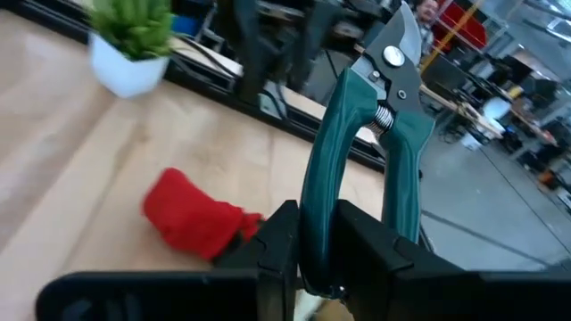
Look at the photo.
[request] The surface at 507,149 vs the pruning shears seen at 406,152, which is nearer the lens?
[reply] the pruning shears seen at 406,152
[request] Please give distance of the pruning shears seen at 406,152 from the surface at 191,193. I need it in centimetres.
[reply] roughly 21.3 cm
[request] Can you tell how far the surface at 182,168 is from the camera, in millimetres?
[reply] roughly 371 mm
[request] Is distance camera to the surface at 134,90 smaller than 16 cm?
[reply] nope
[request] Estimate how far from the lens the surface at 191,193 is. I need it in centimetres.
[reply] roughly 27.6 cm
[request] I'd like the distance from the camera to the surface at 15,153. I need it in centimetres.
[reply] roughly 27.7 cm
